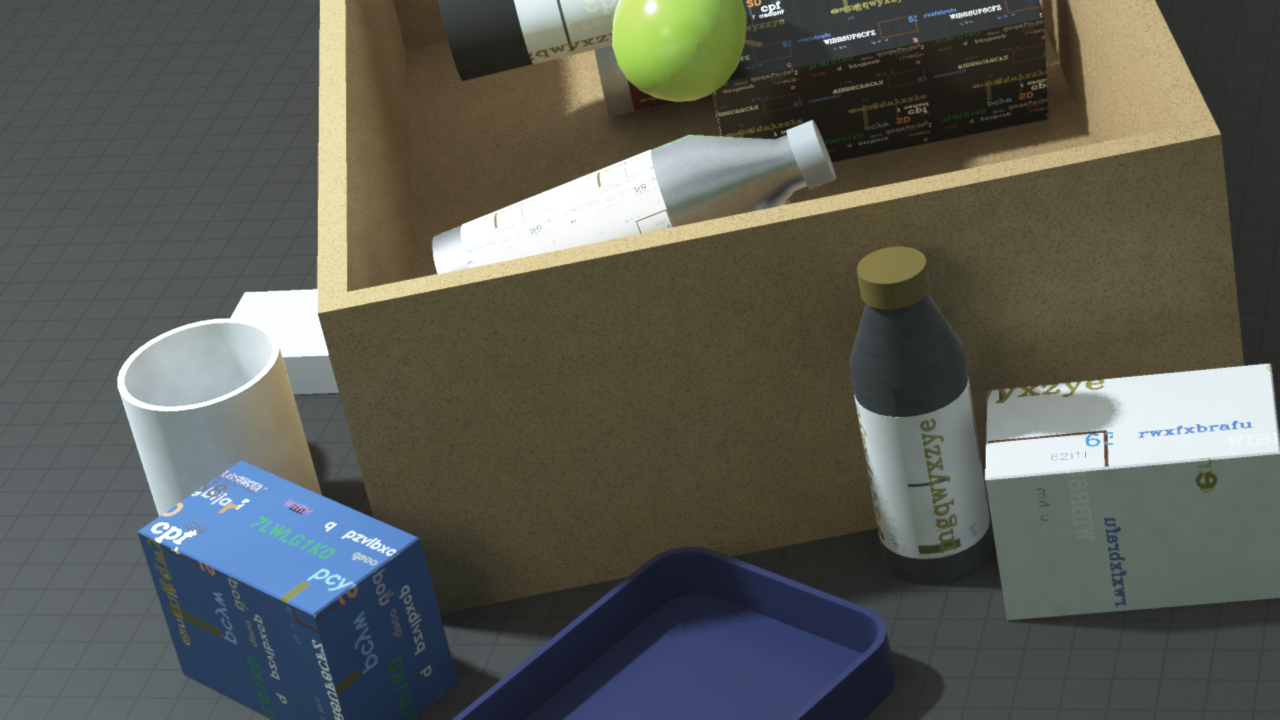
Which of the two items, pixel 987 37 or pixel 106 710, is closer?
pixel 106 710

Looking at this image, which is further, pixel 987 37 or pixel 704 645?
pixel 987 37

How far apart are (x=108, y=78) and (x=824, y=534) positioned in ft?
2.430

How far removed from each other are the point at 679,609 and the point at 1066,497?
19.3 cm

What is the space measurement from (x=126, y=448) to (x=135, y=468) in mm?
22

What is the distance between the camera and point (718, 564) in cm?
148.0

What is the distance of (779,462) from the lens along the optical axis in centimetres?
149.9

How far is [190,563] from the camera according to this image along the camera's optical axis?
1459 mm

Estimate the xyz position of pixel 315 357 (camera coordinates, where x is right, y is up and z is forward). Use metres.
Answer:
(-0.167, 0.001, 1.697)

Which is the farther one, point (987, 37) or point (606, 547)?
point (987, 37)

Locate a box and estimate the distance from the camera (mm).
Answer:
[298,602], 1411 mm

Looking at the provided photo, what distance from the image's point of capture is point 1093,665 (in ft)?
4.625

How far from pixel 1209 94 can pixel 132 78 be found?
2.243 ft

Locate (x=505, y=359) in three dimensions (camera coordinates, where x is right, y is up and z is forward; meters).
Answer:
(-0.059, 0.000, 1.459)

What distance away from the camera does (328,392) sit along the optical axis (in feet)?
5.603

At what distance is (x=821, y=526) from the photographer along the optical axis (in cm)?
151.9

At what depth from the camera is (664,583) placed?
4.897 feet

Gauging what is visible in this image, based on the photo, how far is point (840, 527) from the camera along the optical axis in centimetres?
152.0
